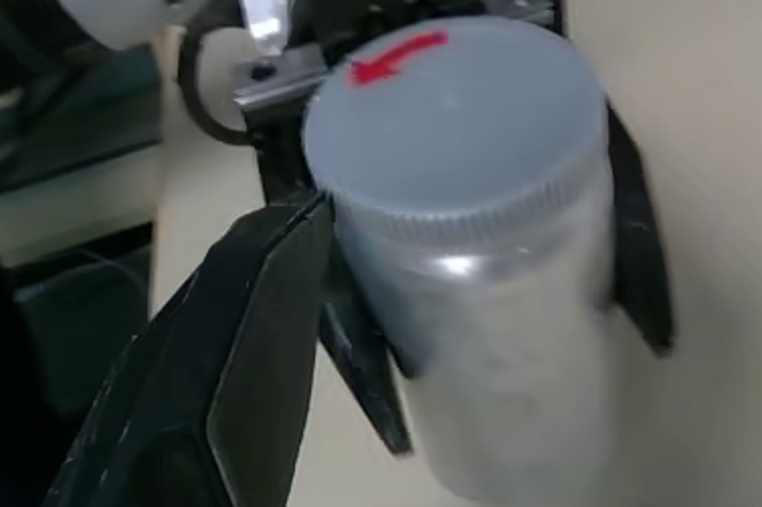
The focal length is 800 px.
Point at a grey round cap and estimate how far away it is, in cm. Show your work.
Position in the image: (457, 132)
Opposite edges: (306, 131), (605, 131)
Size in the image = 605 - 306 = 299 px
Physical size: about 5.0 cm
Distance from the camera = focal length * physical size / size in the image = 800 * 5.0 / 299 = 13.4 cm
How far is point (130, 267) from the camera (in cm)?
107.1
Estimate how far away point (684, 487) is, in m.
0.246
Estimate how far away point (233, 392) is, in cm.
8.4
